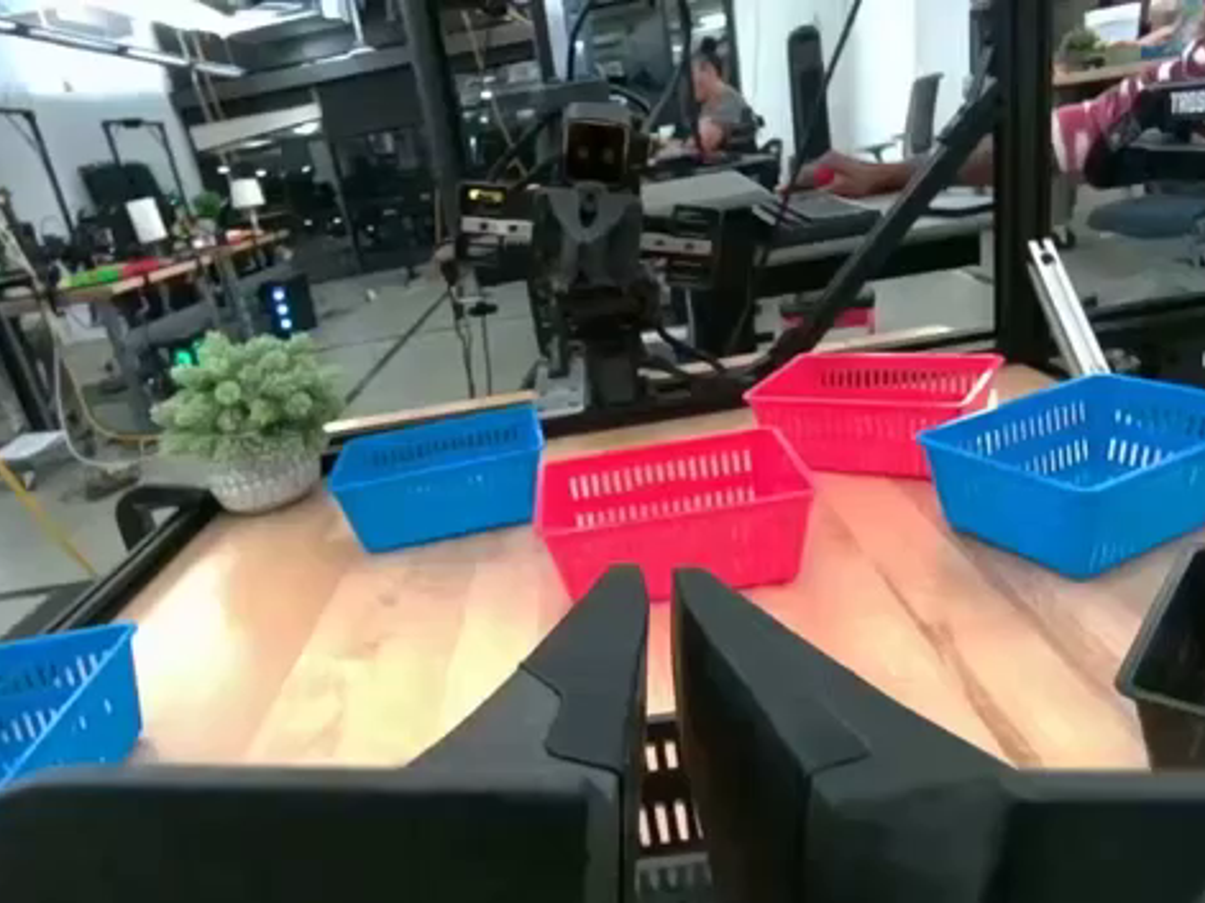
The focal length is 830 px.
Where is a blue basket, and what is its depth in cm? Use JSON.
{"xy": [14, 707], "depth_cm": 42.9}
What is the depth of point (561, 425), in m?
0.760
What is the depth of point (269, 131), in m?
4.145
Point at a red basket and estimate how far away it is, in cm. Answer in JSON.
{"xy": [730, 477], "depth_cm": 53.7}
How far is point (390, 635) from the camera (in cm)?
48.0
